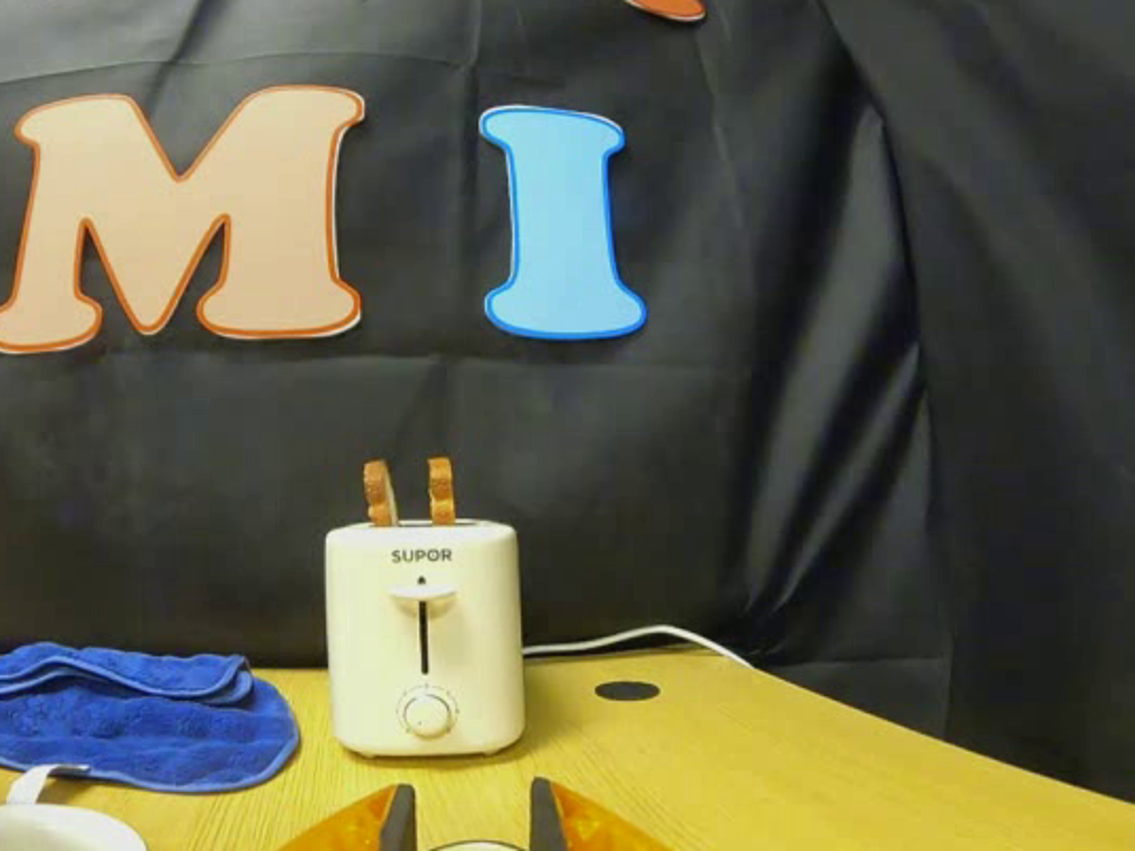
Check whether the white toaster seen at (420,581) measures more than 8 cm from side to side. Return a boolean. true
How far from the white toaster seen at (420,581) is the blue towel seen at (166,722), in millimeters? 223 mm
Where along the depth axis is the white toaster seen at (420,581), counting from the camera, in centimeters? 42.6 cm
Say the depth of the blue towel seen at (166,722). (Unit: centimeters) 42.6 cm
